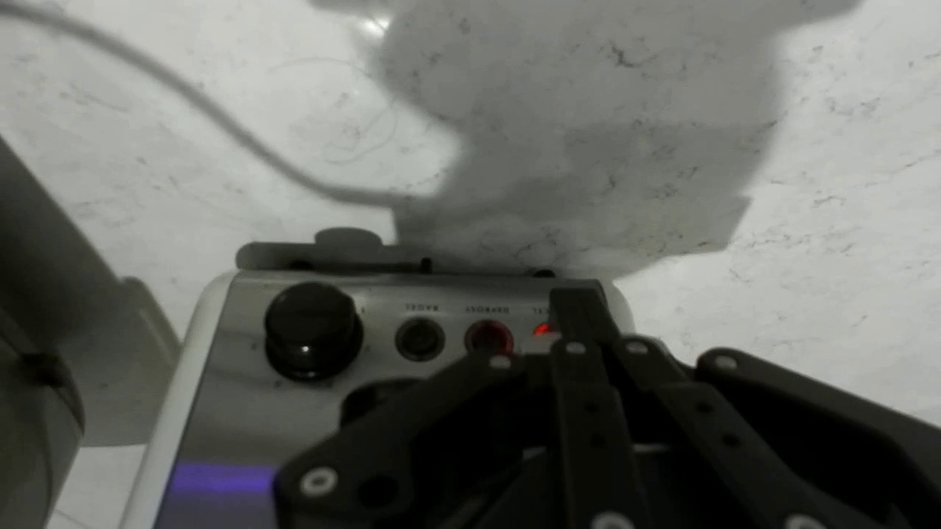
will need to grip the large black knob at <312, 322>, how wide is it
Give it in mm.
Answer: 30
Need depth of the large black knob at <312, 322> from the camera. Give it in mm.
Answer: 171
